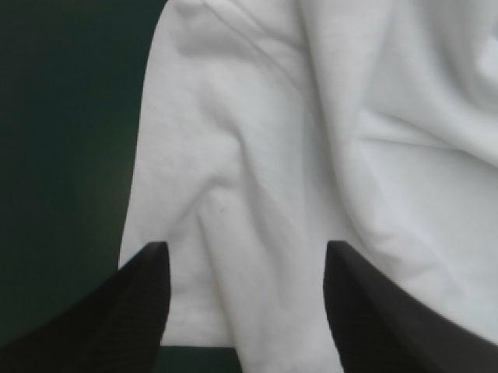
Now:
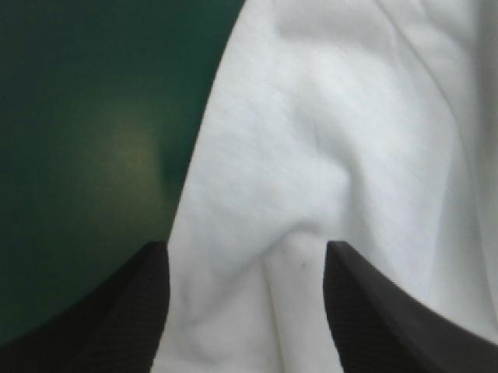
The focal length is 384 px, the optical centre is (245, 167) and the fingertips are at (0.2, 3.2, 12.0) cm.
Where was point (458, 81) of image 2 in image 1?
[299, 71]
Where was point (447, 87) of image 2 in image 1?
[293, 76]
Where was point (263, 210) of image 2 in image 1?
[188, 173]
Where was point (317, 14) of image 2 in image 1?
[198, 39]
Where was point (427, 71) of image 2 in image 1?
[279, 68]
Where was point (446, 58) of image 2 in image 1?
[287, 58]
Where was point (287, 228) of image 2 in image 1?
[205, 183]
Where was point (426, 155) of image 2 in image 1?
[286, 123]
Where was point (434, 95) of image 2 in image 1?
[287, 83]
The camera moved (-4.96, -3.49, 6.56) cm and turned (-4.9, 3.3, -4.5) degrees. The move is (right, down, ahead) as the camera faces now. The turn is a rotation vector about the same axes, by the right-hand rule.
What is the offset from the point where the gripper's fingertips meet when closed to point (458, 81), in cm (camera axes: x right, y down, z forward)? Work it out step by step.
Same point in image 1: (299, 71)
Lens distortion: small
Corrected for the turn = (299, 71) rotated by (4.9, -3.3, 4.5) degrees = (286, 40)
Disparity in x = 286 - 458 = -172 px
Pixels from centre = 286 - 245 = 41 px
Depth = (focal length * move right - pixels from centre * move ahead) / disparity = (384 * (-4.96) - 41 * 6.56) / (-172) = (-1904.64 - 268.96) / (-172) = -2173.6 / (-172) = 12.6 cm
Right of the camera = (x - centre x) * depth / focal length = (458 - 245) * 12.6 / 384 = 7.0 cm
Down from the camera = (y - centre y) * depth / focal length = (81 - 167) * 12.6 / 384 = -2.8 cm
Offset = (right, down, depth) - fingertips = (7.0, -2.8, 12.6) - (0.2, 3.2, 12.0) = (6.8, -6.0, 0.6) cm
Is that point where the fingertips would close? no
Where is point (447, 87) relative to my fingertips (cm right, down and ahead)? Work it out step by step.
Same point in image 1: (293, 76)
Lens distortion: small
Corrected for the turn = (293, 76) rotated by (4.9, -3.3, 4.5) degrees = (280, 45)
Disparity in x = 280 - 447 = -167 px
Pixels from centre = 280 - 245 = 35 px
Depth = (focal length * move right - pixels from centre * move ahead) / disparity = (384 * (-4.96) - 35 * 6.56) / (-167) = (-1904.64 - 229.6) / (-167) = -2134.24 / (-167) = 12.8 cm
Right of the camera = (x - centre x) * depth / focal length = (447 - 245) * 12.8 / 384 = 6.7 cm
Down from the camera = (y - centre y) * depth / focal length = (87 - 167) * 12.8 / 384 = -2.7 cm
Offset = (right, down, depth) - fingertips = (6.7, -2.7, 12.8) - (0.2, 3.2, 12.0) = (6.5, -5.9, 0.8) cm
Is that point where the fingertips would close? no
